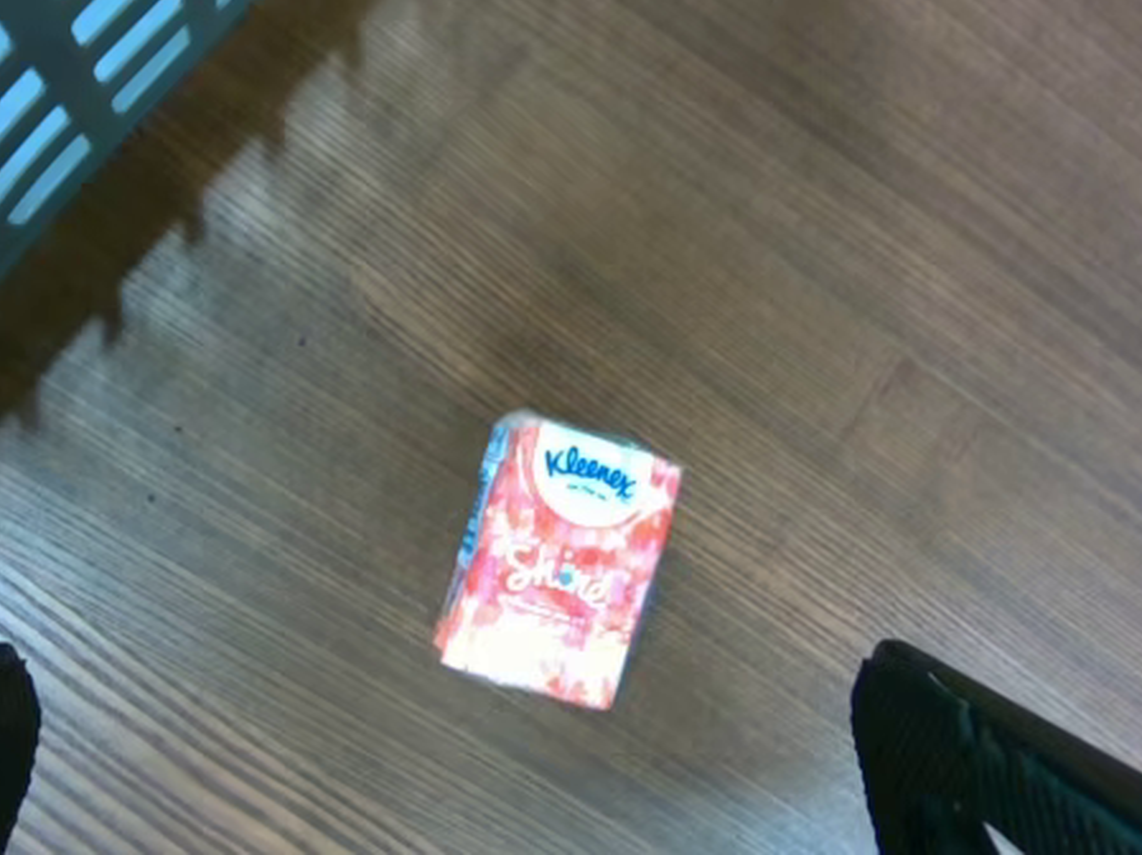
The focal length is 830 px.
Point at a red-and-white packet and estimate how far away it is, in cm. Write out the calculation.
Location: (581, 489)
Edge pixels: (519, 684), (594, 436)
Apparent span = √((594 - 519)² + (684 - 436)²) = 259 px
Actual span ≈ 7.4 cm
Depth = focal length · actual span / apparent span = 830 · 7.4 / 259 = 23.7 cm
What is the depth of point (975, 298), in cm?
28.8
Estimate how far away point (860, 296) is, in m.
0.282
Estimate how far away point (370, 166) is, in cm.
26.0
